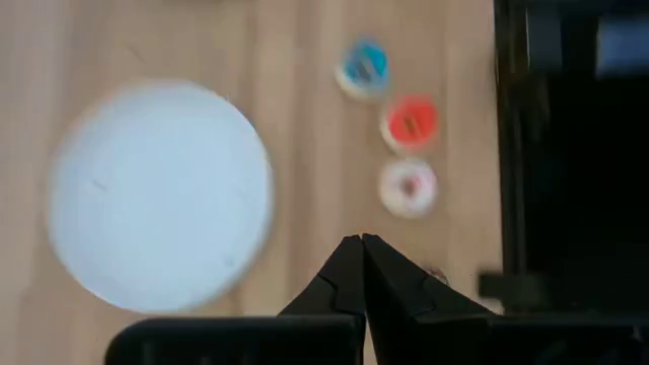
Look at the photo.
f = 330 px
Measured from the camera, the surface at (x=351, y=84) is 0.290 m away.
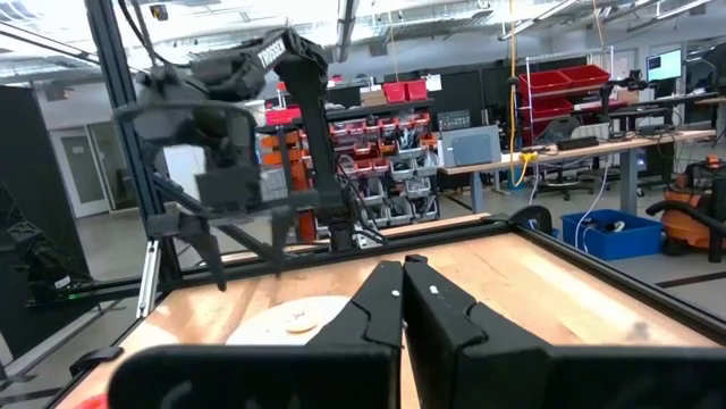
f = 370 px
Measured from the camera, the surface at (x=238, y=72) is 0.410 m away.
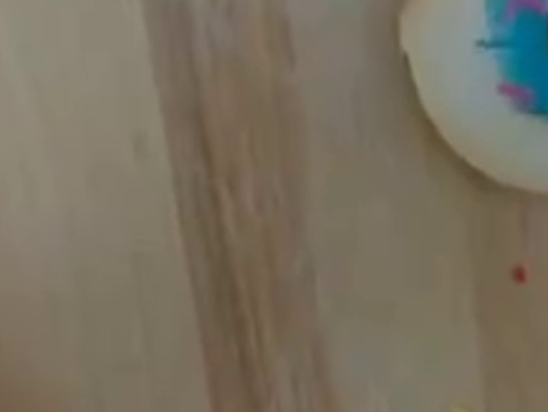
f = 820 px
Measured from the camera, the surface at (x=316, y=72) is 0.137 m away.
